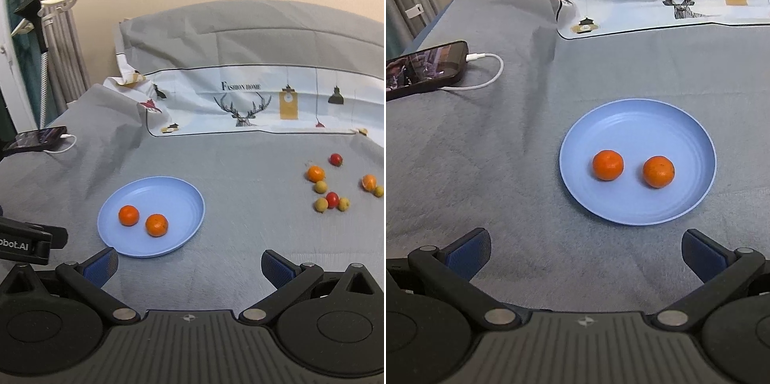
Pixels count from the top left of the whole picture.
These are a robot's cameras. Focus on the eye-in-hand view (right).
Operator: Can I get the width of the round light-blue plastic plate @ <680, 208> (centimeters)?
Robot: 19.9 cm
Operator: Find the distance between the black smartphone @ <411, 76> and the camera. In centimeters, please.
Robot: 28.6 cm
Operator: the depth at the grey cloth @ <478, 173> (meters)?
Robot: 0.290 m
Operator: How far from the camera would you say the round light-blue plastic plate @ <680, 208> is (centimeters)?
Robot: 32.7 cm
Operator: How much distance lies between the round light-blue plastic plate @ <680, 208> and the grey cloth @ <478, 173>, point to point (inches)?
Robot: 8.9 in
